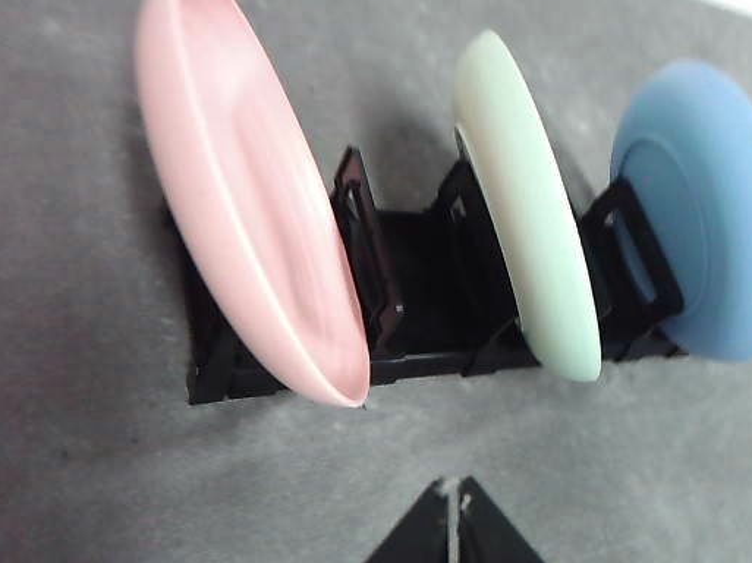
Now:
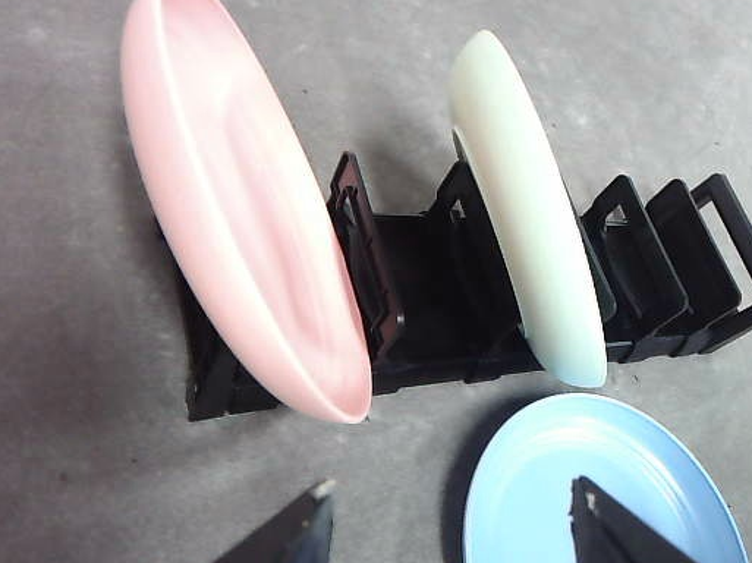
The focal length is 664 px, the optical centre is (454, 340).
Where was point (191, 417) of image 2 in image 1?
[191, 400]
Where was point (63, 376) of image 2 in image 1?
[68, 356]
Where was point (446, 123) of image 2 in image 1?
[449, 125]
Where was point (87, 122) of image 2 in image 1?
[97, 112]
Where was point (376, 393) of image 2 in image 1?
[373, 382]
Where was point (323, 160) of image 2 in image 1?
[327, 156]
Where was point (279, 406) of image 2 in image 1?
[279, 392]
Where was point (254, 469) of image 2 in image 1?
[252, 454]
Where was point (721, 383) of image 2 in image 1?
[716, 386]
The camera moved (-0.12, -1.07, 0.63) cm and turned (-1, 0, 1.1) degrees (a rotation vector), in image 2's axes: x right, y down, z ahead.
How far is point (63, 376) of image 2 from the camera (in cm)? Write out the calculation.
Match in image 1: (68, 356)
Lens distortion: small
Corrected for the turn = (68, 356) rotated by (1, 0, -1.1) degrees = (68, 352)
Shift in y = 352 - 376 = -24 px
Pixels from centre = 352 - 340 = 12 px
Depth = (focal length * move down - pixels from centre * move ahead) / shift = (664 * (-1.07) - 12 * 0.63) / (-24) = (-710.48 - 7.56) / (-24) = -718.04 / (-24) = 29.9 cm
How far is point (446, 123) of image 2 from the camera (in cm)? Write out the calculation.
Match in image 1: (449, 125)
Lens distortion: small
Corrected for the turn = (449, 125) rotated by (1, 0, -1.1) degrees = (445, 112)
Shift in y = 112 - 123 = -11 px
Pixels from centre = 112 - 340 = -228 px
Depth = (focal length * move down - pixels from centre * move ahead) / shift = (664 * (-1.07) - (-228) * 0.63) / (-11) = (-710.48 - (-143.64)) / (-11) = -566.84 / (-11) = 51.5 cm
